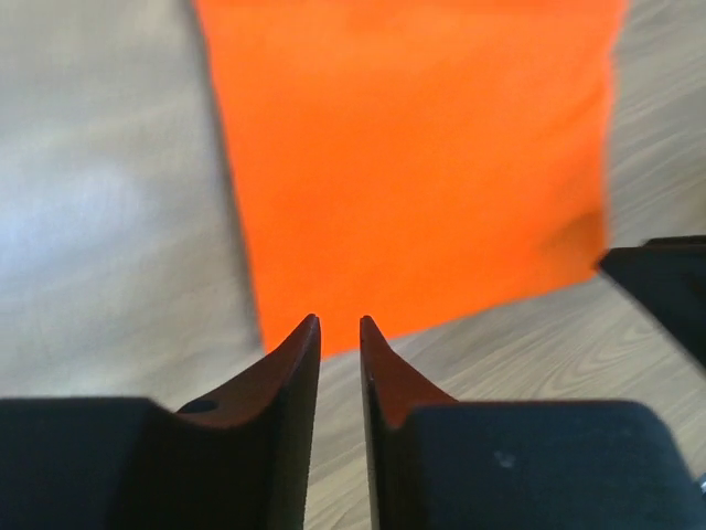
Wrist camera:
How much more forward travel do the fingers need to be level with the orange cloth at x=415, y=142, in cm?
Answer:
About 11.9 centimetres
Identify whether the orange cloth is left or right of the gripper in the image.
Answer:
Right
